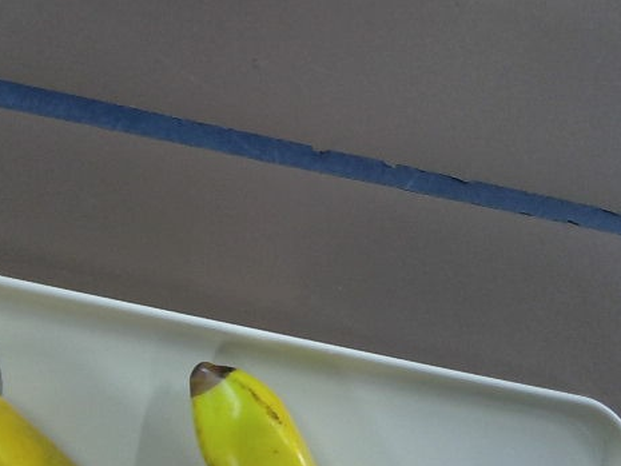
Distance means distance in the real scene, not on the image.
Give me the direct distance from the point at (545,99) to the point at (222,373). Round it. 7 in
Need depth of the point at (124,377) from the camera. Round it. 9 in
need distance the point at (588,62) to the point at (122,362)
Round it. 9 in
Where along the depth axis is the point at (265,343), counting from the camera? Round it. 9 in
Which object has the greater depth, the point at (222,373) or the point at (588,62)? the point at (588,62)
